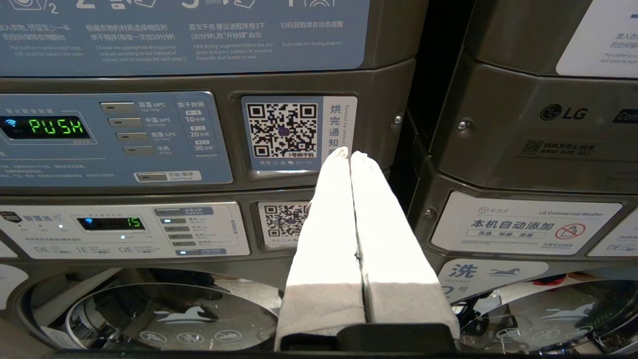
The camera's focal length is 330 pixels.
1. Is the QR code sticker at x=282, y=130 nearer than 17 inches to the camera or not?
yes
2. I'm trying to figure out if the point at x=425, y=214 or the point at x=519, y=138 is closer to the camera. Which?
point at x=519, y=138
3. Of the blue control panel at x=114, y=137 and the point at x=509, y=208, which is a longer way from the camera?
point at x=509, y=208
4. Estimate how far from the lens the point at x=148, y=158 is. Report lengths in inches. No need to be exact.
12
